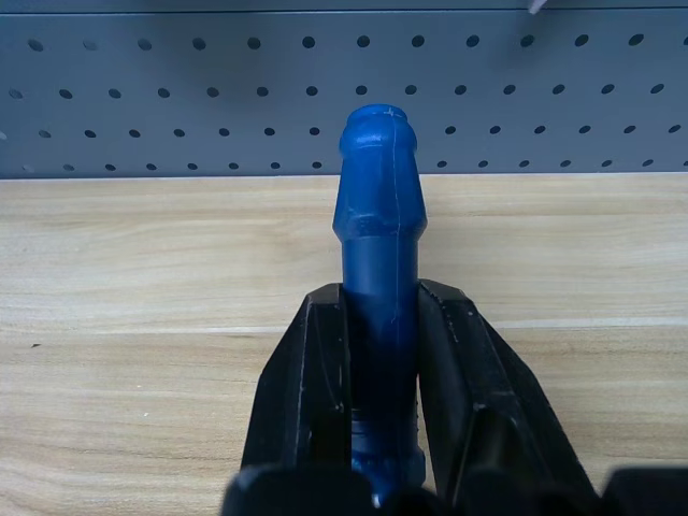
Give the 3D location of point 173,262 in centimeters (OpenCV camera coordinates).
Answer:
(-8.8, 0.2, 21.8)

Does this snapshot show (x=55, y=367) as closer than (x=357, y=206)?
No

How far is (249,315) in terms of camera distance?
0.199m

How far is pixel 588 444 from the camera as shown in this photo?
161 mm

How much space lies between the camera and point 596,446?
161 mm

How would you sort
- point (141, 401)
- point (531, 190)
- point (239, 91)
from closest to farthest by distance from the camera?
point (141, 401) < point (239, 91) < point (531, 190)

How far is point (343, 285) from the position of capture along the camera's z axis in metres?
0.096

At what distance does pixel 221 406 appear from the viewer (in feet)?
0.572

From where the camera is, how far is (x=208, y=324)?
19.7 centimetres

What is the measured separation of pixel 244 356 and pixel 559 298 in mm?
147

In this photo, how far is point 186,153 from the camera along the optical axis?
0.239m

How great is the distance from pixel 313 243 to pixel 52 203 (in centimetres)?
16.0

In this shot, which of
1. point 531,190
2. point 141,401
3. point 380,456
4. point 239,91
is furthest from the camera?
point 531,190

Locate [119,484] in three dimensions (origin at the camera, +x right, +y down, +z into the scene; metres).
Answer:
(-0.085, 0.085, 0.159)

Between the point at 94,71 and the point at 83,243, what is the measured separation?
0.089 m

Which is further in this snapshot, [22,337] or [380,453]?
[22,337]

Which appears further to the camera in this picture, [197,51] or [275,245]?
[275,245]

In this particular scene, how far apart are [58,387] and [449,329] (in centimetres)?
18.3

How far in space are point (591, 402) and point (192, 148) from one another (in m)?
0.231

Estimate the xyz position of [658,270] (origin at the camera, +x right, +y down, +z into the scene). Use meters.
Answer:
(0.154, 0.005, 0.205)

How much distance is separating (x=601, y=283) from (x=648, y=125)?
91 mm

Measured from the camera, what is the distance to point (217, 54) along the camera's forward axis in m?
0.190

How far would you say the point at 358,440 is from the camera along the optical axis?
0.292 ft
